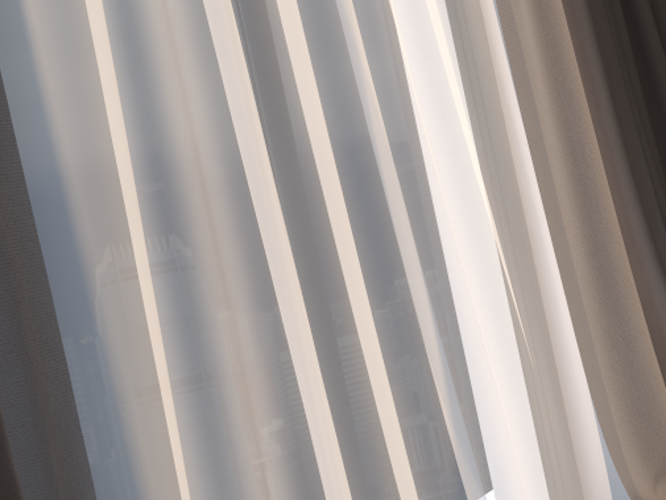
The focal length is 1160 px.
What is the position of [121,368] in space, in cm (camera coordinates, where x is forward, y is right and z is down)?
(180, -31, 17)

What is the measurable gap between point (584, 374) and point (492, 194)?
1.82 ft

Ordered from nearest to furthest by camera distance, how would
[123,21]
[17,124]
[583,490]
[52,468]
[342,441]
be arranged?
[52,468], [17,124], [123,21], [342,441], [583,490]

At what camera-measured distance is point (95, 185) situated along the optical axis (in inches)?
71.1

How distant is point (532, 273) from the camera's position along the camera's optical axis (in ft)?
9.14

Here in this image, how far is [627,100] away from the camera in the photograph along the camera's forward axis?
3.08 meters

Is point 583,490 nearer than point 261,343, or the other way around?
point 261,343

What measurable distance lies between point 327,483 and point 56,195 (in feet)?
2.24

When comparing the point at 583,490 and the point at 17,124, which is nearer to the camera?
the point at 17,124

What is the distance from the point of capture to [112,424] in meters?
1.79

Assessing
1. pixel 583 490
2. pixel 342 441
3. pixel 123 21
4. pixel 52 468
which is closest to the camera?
pixel 52 468

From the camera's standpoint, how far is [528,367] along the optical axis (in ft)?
8.79

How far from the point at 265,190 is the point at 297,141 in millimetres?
157

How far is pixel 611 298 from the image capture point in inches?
115

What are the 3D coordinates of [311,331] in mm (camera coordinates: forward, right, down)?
(2200, -36, 150)

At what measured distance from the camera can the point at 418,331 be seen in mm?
2338

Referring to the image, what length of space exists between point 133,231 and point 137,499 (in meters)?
0.39

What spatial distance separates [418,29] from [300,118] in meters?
0.53

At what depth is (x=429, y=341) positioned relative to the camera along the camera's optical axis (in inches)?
92.2

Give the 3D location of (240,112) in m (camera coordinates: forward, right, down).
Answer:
(2.02, -0.16, -0.24)

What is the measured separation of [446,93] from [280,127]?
550mm

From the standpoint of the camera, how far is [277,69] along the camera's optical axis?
2.14 meters

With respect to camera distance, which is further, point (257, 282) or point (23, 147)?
point (257, 282)
